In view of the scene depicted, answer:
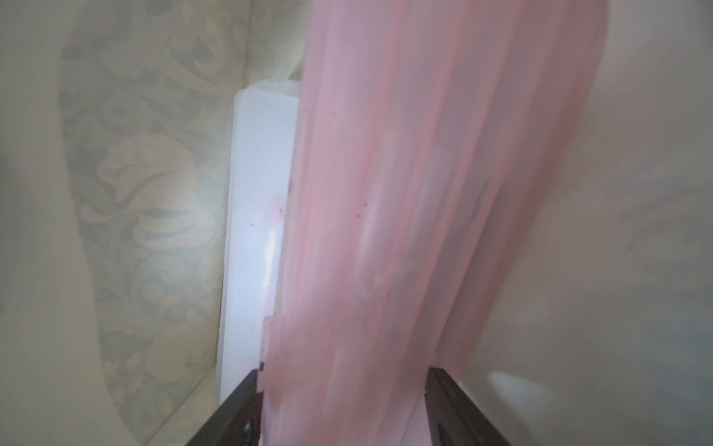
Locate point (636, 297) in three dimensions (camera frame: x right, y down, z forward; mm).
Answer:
(81, 16, 70)

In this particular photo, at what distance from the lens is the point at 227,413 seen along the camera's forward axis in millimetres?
70

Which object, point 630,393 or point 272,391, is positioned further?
point 272,391

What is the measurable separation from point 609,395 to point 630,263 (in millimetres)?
37

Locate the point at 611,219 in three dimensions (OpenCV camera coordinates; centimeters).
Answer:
(8.0, -0.4, 7.5)

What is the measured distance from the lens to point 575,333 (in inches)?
3.21

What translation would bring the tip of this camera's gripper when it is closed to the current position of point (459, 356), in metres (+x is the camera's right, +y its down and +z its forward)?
(0.046, -0.003, 0.009)

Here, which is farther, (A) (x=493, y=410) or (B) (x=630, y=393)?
(A) (x=493, y=410)

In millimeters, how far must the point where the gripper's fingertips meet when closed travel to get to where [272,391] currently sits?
32

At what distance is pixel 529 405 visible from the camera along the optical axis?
3.67 inches

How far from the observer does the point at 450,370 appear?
105mm

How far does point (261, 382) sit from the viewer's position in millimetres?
90

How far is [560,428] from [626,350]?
34 millimetres

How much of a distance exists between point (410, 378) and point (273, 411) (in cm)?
5.9

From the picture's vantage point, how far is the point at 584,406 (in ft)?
0.259

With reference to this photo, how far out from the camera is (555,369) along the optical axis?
8.6 cm

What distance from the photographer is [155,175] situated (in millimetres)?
129

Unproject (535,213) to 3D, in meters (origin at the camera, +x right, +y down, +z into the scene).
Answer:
(0.069, -0.007, 0.091)

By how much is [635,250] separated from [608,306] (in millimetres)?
17

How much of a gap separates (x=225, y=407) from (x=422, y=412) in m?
0.074

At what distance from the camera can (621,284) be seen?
73 millimetres

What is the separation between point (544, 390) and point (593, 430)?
0.014m

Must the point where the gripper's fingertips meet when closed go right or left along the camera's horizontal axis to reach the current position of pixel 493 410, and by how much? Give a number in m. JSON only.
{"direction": "right", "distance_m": 0.061}
